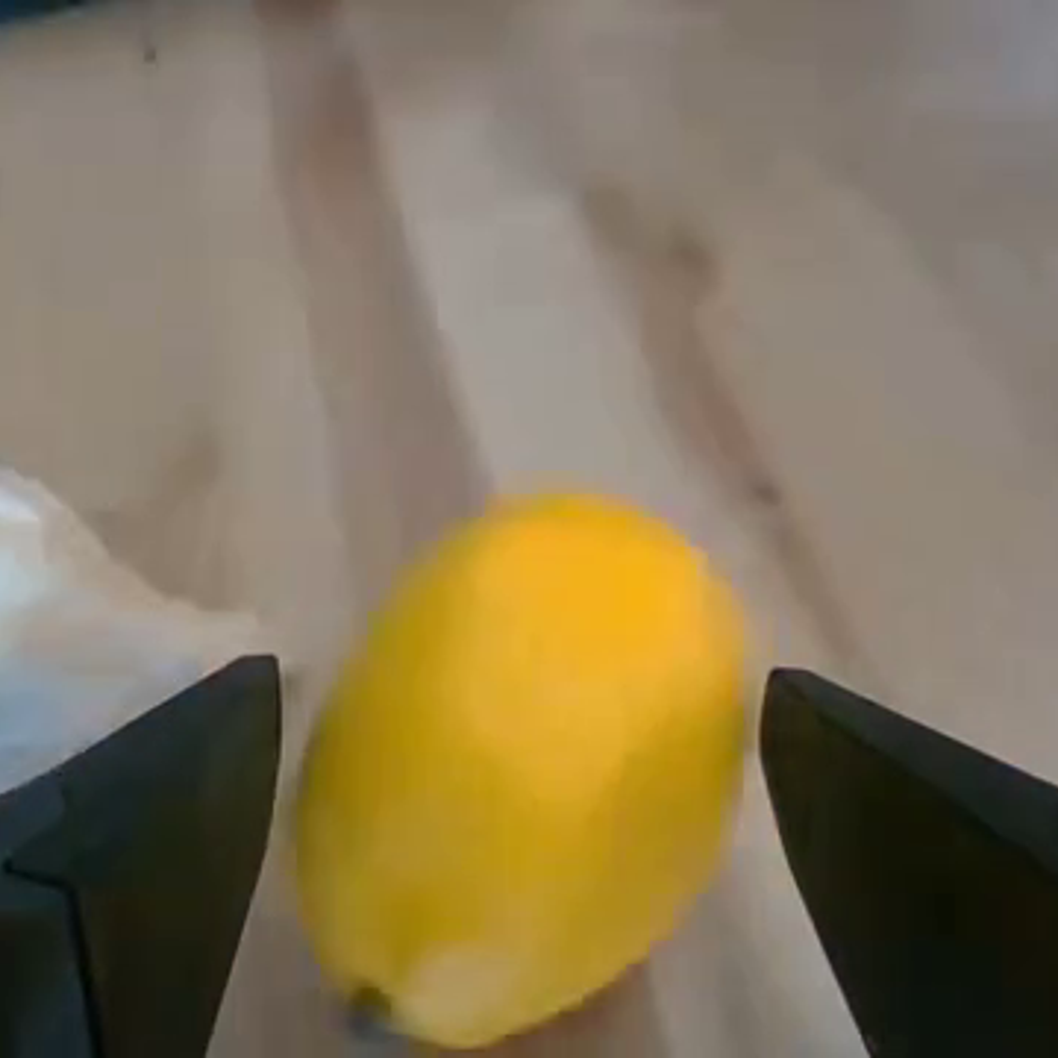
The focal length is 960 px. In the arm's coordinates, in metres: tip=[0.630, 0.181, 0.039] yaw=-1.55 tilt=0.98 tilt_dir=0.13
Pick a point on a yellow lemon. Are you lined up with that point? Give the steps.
Yellow lemon: at (524, 768)
Going straight down, the gripper lands at: (537, 697)
Offset right in the picture ≈ -0.001 m
Offset up in the picture ≈ -0.012 m
Picture right, in the arm's axes = (cos(yaw), sin(yaw)) = (cos(-1.55), sin(-1.55)) = (0.021, -1.000)
Picture up, in the arm's axes = (-sin(yaw), cos(yaw)) = (1.000, 0.021)
Move = offset right × picture right + offset up × picture up = -0.001 × (0.021, -1.000) + (-0.012) × (1.000, 0.021) = (-0.012, 0.001) m
Target = tip + move = (0.630, 0.181) + (-0.012, 0.001) = (0.618, 0.182) m
Length of the move = √((-0.012)² + 0.001²) = 0.012 m
Lined up (within 0.02 m)? 0.012 < 0.02, so yes
